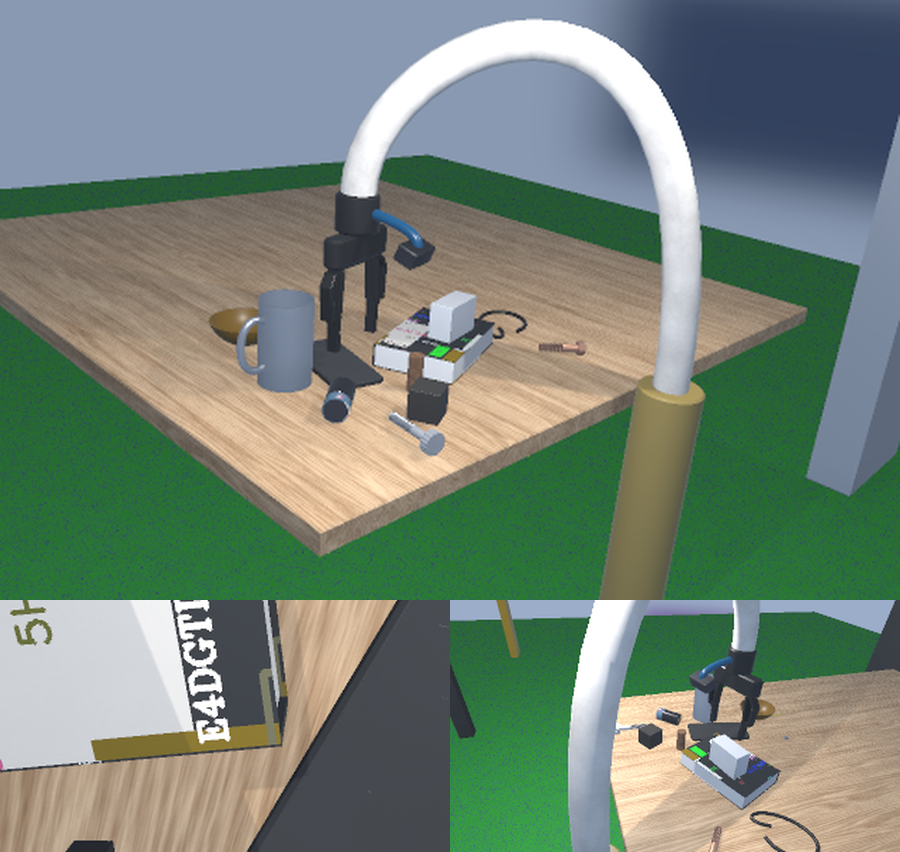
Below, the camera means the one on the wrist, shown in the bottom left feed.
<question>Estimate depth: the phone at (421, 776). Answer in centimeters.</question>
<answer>16 centimeters</answer>
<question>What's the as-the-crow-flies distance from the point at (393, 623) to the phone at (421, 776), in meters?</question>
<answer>0.04 meters</answer>
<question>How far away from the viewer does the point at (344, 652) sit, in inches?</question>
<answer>6 inches</answer>
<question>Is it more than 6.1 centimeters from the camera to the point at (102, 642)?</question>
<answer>yes</answer>
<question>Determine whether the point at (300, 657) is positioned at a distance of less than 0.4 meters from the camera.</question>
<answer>yes</answer>
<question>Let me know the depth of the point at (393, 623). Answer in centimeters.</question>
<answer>15 centimeters</answer>
